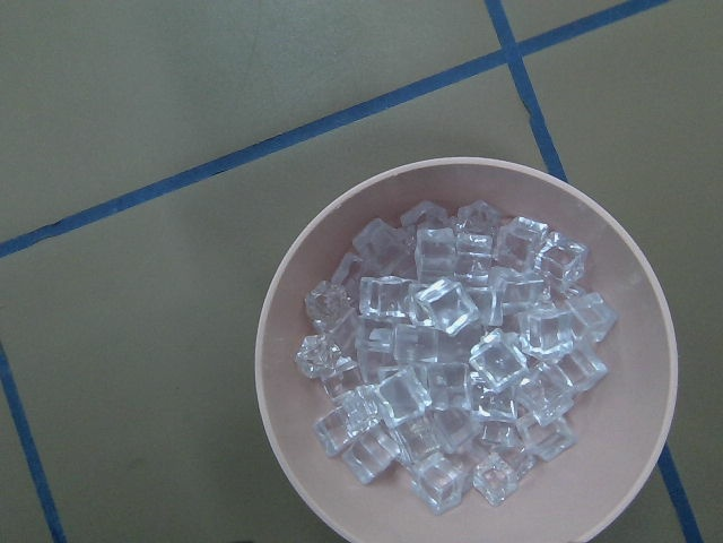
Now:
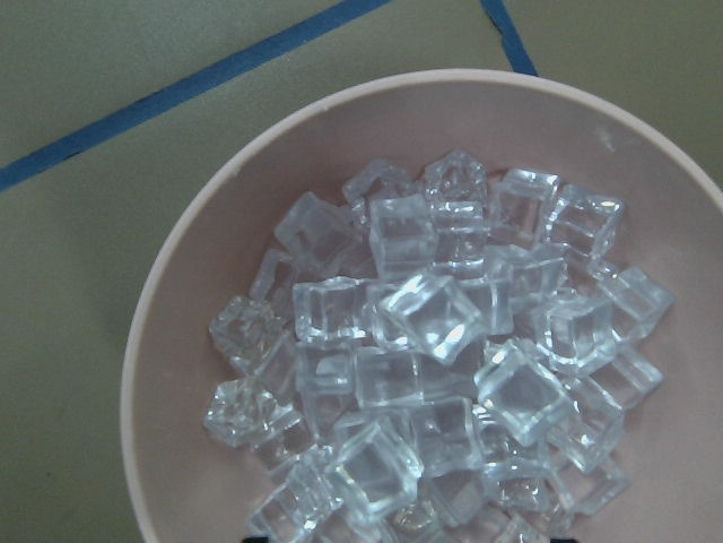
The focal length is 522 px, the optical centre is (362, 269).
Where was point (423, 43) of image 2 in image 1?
[470, 116]
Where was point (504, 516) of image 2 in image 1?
[485, 452]
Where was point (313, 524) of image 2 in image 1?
[357, 433]
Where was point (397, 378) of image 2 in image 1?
[422, 346]
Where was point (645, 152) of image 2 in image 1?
[595, 218]
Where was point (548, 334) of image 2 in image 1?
[528, 331]
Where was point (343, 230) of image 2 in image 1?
[398, 245]
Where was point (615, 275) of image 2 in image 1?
[582, 296]
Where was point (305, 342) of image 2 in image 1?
[365, 315]
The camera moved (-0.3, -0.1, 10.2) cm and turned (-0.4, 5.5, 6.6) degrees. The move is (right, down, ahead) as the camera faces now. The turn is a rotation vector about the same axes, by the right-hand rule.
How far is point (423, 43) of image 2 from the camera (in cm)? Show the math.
In image 1: (470, 116)
Lens distortion: small
Corrected for the turn = (470, 116) rotated by (0.4, -5.5, -6.6) degrees = (401, 106)
Parallax in y = 106 - 43 = 63 px
Pixels from centre = 106 - 269 = -163 px
Depth = (focal length · move down - pixels from centre · move ahead) / parallax = (522 · (-0.1) - (-163) · 10.2) / 63 = (-52.2 - (-1662.6)) / 63 = 1610.4 / 63 = 25.6 cm
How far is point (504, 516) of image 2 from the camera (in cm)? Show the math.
In image 1: (485, 452)
Lens distortion: small
Corrected for the turn = (485, 452) rotated by (0.4, -5.5, -6.6) degrees = (452, 432)
Parallax in y = 432 - 516 = -84 px
Pixels from centre = 432 - 269 = 163 px
Depth = (focal length · move down - pixels from centre · move ahead) / parallax = (522 · (-0.1) - 163 · 10.2) / (-84) = (-52.2 - 1662.6) / (-84) = -1714.8 / (-84) = 20.4 cm
